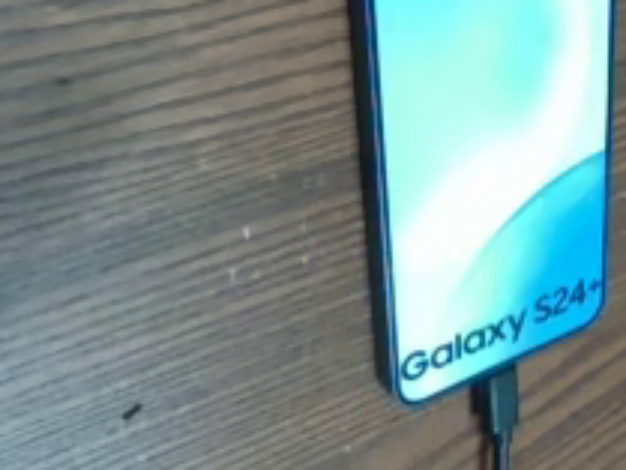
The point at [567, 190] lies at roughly 273 mm from the camera.
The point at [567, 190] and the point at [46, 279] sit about 143 mm from each other.
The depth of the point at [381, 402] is 281 mm.
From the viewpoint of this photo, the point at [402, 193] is 244 mm away.
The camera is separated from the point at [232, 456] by 259 mm.
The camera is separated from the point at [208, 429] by 251 mm.
